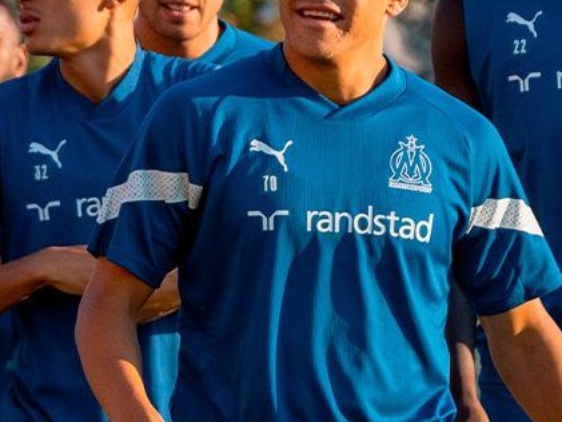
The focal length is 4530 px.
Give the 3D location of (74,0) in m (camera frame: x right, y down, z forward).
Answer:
(-0.52, -0.53, 11.32)

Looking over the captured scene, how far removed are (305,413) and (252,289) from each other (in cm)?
27

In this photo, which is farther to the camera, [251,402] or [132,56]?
[132,56]

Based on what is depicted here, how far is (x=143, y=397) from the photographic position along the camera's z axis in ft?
28.1

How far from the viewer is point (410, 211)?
29.6 ft

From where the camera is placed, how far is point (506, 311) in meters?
9.30

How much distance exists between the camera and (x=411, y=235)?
356 inches

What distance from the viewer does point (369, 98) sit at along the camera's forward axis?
30.4 feet

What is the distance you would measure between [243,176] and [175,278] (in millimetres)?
1907

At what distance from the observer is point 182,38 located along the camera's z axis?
41.0 ft

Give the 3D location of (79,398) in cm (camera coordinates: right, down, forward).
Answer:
(-49, 46, 1106)

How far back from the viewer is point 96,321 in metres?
8.87

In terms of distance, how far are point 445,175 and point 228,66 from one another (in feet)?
1.85

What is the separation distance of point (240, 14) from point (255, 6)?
0.42 meters

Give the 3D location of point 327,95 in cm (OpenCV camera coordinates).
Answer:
(10, -24, 927)

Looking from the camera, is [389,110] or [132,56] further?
[132,56]

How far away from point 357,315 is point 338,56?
0.55 meters

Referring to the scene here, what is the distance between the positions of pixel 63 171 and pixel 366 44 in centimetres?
206

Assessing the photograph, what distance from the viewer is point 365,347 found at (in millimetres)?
8984

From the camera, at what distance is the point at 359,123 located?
9138mm
